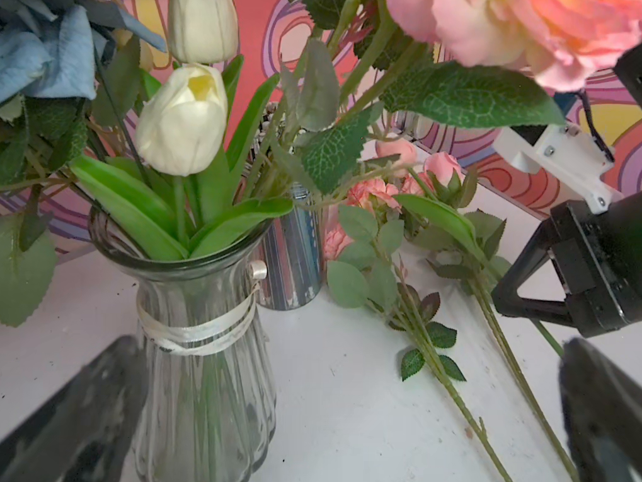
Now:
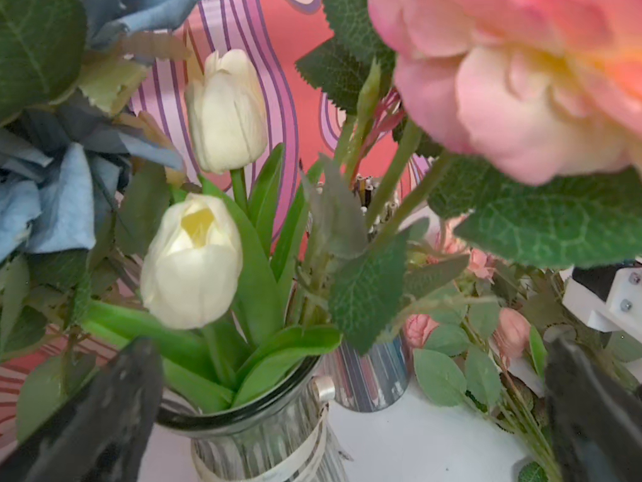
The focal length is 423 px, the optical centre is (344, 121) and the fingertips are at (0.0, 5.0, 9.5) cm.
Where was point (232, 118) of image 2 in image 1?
[212, 16]
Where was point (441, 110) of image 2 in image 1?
[415, 10]
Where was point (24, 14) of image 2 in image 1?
out of view
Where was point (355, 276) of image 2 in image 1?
[324, 139]
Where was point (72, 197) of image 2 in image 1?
[76, 53]
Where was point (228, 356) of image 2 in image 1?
[187, 219]
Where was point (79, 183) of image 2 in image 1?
[82, 42]
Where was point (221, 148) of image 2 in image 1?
[199, 41]
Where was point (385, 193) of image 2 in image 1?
[350, 86]
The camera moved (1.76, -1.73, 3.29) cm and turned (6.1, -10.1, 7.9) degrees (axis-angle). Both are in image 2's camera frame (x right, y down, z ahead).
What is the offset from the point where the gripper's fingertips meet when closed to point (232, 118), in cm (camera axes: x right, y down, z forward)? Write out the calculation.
Match in image 1: (212, 16)
Lens distortion: small
Corrected for the turn = (212, 16) rotated by (-6.1, 10.1, -7.9) degrees = (283, 79)
Parallax in x = 283 - 232 = 51 px
Pixels from centre = 283 - 344 = -61 px
Depth = (focal length * move right - pixels from centre * move ahead) / parallax = (423 * 1.76 - (-61) * 3.29) / 51 = (744.48 - (-200.69)) / 51 = 945.17 / 51 = 18.5 cm
Right of the camera = (x - centre x) * depth / focal length = (232 - 344) * 18.5 / 423 = -4.9 cm
Down from the camera = (y - centre y) * depth / focal length = (118 - 121) * 18.5 / 423 = -0.1 cm
Offset = (right, down, depth) - fingertips = (-4.9, -0.1, 18.5) - (0.0, 5.0, 9.5) = (-4.9, -5.1, 9.0) cm
Would the fingertips close on that exact spot? no
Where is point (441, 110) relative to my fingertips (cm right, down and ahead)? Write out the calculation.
Match in image 1: (415, 10)
Lens distortion: small, but non-square pixels can throw off triangulation
Depth by eye ≈ 7.5 cm
Right of the camera = (x - centre x) * depth / focal length = (441 - 344) * 7.5 / 423 = 1.7 cm
Down from the camera = (y - centre y) * depth / focal length = (110 - 121) * 7.5 / 423 = -0.2 cm
Offset = (right, down, depth) - fingertips = (1.7, -0.2, 7.5) - (0.0, 5.0, 9.5) = (1.7, -5.2, -2.0) cm
Would the fingertips close on that exact spot? no
